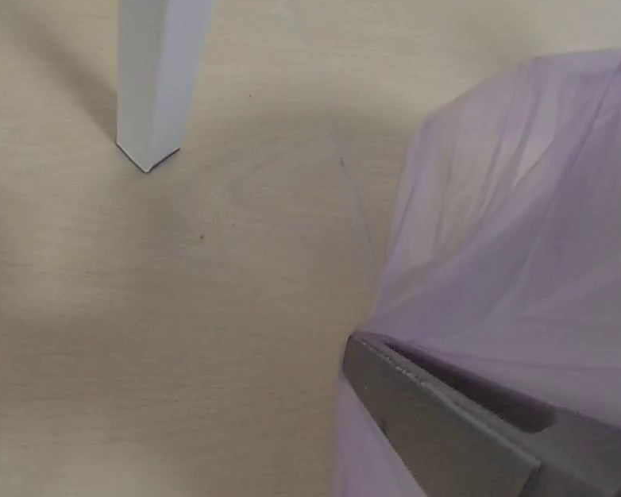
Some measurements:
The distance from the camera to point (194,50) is 133 millimetres.
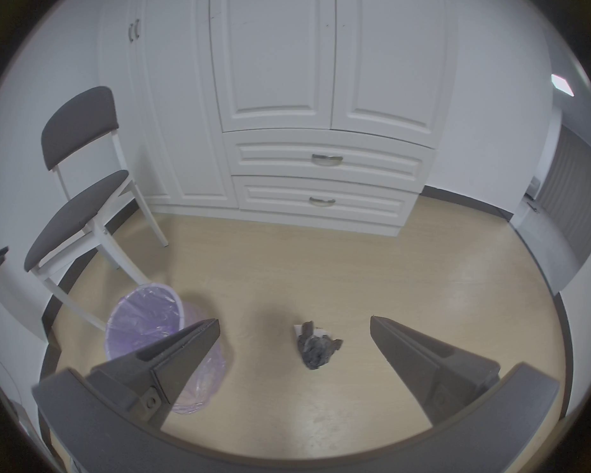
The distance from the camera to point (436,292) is 534 millimetres.
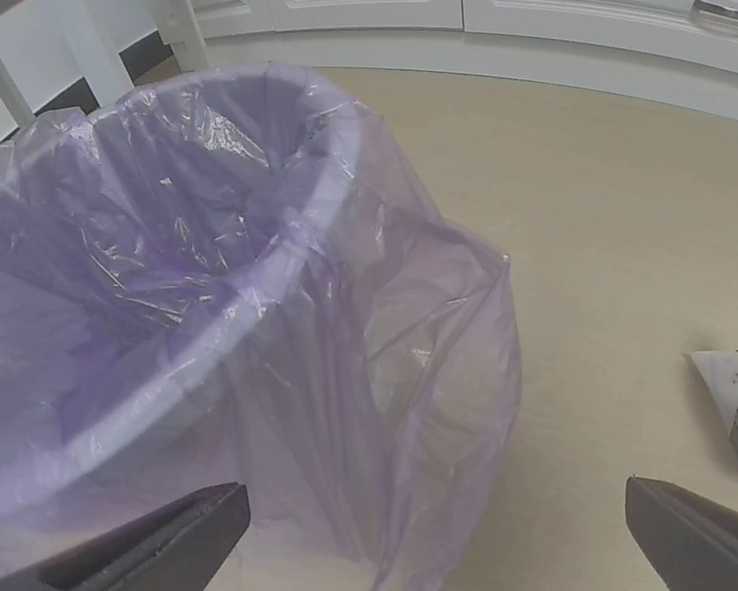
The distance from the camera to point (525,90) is 596 millimetres.
